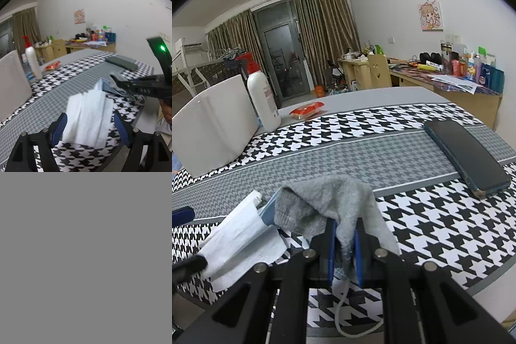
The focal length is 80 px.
(1) The houndstooth worktop at (x=66, y=84) nearer to the lens than the white tissue at (x=88, y=116)? (yes/no)
Solution: no
(2) Is the camera closer to point (x=98, y=77) than to point (x=58, y=156)? (yes/no)
Solution: no
(3) Estimate how far from the lens point (x=28, y=76) is. Use millimetres. Number only.
Solution: 325
(4) Which one is farther, camera-wise: point (x=97, y=114) or point (x=46, y=88)?
Solution: point (x=46, y=88)
(5) How do point (x=142, y=127) and point (x=93, y=86) compare, which is closer to the camera?
Solution: point (x=142, y=127)
(6) Not the pixel distance, the real one: how far is the white tissue at (x=88, y=116) from the houndstooth worktop at (x=66, y=84) (millimetres)? Number only.
Solution: 148
(7) If you stretched a string from point (x=93, y=86) straight to point (x=98, y=77), how long would it be (millimetres)? Number only.
Solution: 56
